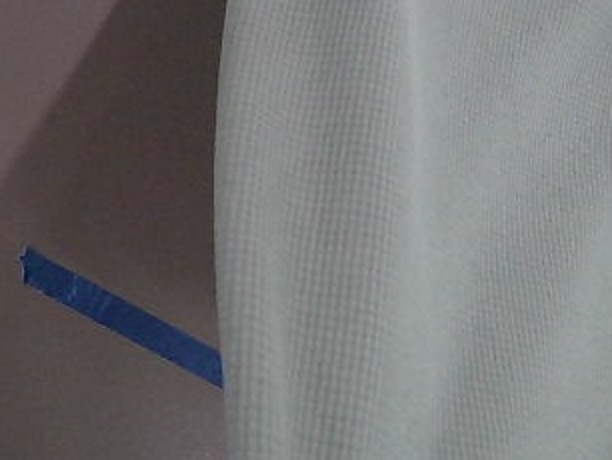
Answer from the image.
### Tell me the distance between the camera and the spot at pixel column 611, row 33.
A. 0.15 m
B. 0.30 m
B.

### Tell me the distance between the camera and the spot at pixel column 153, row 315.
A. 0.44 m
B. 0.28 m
B.

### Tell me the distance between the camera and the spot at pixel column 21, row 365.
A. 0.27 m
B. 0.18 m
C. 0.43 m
A.

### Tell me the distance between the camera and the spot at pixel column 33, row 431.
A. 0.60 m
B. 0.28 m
B.

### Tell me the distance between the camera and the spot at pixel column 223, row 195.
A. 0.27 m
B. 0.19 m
B.

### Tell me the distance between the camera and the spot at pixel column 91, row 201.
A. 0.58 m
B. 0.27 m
B.

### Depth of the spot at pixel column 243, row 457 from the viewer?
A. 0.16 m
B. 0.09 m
A.

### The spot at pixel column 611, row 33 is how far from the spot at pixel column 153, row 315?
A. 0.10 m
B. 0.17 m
B.

